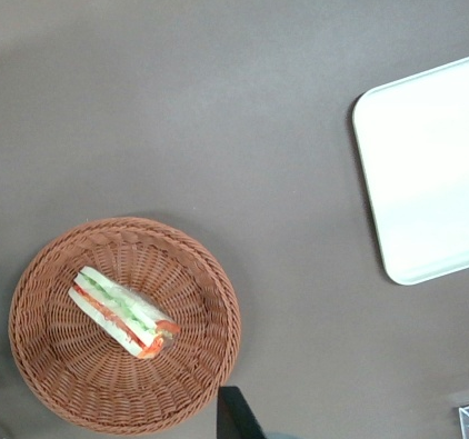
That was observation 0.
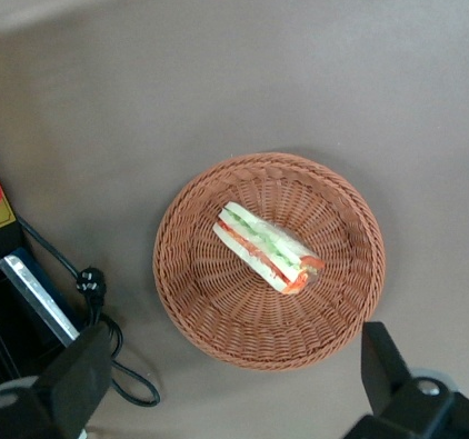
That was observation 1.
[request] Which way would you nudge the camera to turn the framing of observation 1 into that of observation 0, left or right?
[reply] right
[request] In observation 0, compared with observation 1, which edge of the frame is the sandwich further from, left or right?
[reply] right
